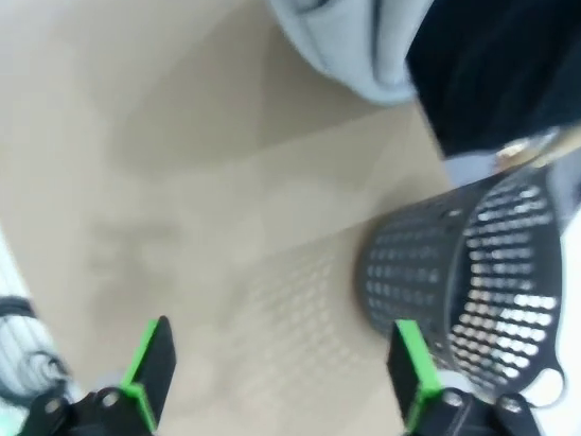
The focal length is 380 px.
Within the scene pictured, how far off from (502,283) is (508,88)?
0.28m

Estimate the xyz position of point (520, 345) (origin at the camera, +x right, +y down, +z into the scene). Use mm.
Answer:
(309, 170, 433)

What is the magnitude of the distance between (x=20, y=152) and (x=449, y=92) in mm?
597

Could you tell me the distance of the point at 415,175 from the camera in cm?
55.5

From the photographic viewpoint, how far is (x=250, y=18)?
463 millimetres

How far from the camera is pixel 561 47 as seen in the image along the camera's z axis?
1.211 ft

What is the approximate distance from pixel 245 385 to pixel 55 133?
0.37m

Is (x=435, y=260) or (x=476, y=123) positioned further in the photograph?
(x=476, y=123)

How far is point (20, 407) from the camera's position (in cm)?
42.0

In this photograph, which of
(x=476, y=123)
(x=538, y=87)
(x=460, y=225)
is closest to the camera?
(x=460, y=225)

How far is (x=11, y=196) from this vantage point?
0.34m

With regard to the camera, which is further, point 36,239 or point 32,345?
point 32,345

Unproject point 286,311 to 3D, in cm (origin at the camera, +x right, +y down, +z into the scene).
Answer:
(-0.4, 11.4, 46.2)

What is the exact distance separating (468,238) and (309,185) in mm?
262

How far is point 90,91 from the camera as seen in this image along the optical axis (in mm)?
379

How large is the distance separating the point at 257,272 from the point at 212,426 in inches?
7.97

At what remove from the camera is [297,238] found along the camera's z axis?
18.58 inches

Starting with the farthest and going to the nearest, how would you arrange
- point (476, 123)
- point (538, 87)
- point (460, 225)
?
point (476, 123)
point (538, 87)
point (460, 225)

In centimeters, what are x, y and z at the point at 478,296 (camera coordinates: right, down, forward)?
(28.5, 11.8, 52.6)

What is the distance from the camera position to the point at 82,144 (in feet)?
1.23

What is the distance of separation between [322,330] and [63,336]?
12.48 inches

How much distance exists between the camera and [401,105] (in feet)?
1.81

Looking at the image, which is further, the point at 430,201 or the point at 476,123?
the point at 476,123
